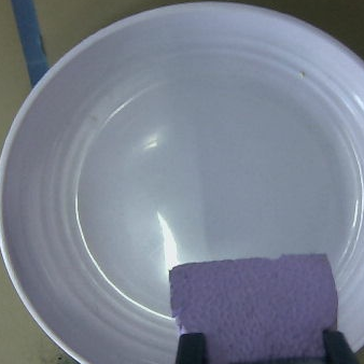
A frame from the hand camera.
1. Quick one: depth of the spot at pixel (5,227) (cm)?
23.6 centimeters
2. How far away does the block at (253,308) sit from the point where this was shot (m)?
0.162 meters
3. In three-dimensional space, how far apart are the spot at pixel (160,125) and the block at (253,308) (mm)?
108 millimeters
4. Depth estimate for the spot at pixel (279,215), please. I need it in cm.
25.0 centimeters
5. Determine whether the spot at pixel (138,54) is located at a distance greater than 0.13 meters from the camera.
Yep
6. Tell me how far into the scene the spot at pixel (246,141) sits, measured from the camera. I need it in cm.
23.9 centimeters
